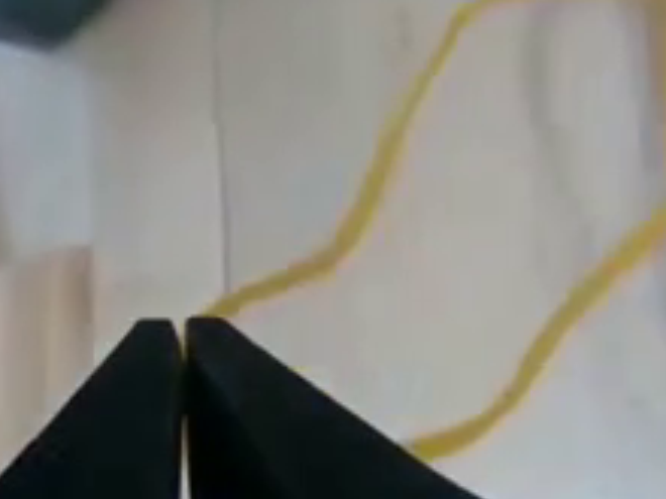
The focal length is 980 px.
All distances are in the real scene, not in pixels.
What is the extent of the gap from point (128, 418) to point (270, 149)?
14.5 centimetres

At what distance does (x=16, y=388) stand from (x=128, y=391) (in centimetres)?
18.6

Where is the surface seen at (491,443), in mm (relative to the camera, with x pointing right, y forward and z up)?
(26, 181, -33)

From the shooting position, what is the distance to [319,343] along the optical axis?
0.20 metres

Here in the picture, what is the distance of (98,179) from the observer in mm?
251

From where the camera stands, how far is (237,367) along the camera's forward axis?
9.3cm

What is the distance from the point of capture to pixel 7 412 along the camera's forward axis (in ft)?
0.84

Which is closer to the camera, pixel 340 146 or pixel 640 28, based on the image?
pixel 640 28

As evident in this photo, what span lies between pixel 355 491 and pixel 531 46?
134 millimetres

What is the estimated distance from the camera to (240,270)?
21.9 centimetres

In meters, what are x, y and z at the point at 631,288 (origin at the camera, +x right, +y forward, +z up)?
(0.046, 0.172, -0.006)

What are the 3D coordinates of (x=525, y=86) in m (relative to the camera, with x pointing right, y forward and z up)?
(0.033, 0.188, 0.030)

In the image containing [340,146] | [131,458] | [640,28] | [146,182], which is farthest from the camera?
[146,182]

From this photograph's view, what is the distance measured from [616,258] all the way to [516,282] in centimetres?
1.7

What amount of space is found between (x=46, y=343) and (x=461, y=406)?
0.12 meters

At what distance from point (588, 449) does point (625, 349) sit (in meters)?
0.02

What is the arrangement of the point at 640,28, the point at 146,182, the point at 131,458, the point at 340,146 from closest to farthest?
the point at 131,458, the point at 640,28, the point at 340,146, the point at 146,182

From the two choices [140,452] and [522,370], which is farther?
[522,370]

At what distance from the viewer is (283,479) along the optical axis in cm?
7.2

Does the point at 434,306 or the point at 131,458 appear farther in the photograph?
the point at 434,306

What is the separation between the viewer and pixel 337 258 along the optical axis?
0.20 m

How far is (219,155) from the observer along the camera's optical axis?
22.8 centimetres

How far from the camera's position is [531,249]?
0.18 metres
